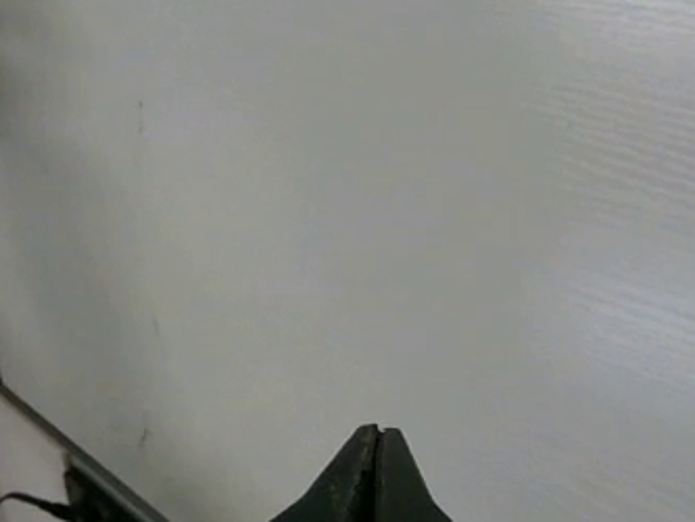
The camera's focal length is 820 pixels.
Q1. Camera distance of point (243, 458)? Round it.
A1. 48 cm

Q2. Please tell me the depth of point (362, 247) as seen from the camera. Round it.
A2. 35 cm

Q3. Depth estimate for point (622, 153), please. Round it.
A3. 25 cm

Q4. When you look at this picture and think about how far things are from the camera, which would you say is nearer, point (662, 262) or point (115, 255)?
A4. point (662, 262)

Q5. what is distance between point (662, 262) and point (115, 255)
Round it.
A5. 37 cm

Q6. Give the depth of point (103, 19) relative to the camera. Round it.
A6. 46 cm

